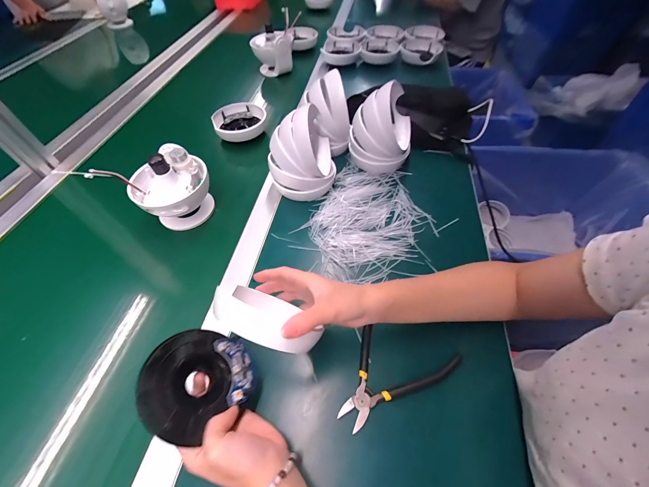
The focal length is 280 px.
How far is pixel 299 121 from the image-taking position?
423 millimetres

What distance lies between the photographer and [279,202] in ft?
1.647

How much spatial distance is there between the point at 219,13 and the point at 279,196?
121.8 cm

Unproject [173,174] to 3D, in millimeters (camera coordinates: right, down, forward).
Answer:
(-236, -109, 434)

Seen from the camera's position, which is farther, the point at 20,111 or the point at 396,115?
the point at 20,111

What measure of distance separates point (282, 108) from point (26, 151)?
1.982ft

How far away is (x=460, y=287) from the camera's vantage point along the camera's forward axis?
1.039 ft

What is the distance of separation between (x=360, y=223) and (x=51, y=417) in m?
0.687

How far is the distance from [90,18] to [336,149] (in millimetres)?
1447

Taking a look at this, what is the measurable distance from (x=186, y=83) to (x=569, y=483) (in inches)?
52.62

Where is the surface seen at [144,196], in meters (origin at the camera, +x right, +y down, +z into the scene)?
(-0.281, -0.073, 0.431)

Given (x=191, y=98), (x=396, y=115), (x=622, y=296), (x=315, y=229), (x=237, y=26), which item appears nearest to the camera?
(x=622, y=296)

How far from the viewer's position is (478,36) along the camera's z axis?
1.117m

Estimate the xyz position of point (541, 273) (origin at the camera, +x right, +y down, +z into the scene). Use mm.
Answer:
(230, 32, 293)

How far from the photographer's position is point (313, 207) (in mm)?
490

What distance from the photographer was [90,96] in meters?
1.628

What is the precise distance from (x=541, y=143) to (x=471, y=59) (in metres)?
0.591

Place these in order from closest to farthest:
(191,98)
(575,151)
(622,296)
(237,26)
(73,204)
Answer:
(622,296) → (73,204) → (575,151) → (191,98) → (237,26)

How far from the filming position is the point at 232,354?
0.967ft

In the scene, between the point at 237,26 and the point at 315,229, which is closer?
the point at 315,229

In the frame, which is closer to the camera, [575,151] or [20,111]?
[575,151]

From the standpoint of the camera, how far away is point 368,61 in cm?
81.5

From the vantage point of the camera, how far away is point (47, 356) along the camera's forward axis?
563 mm
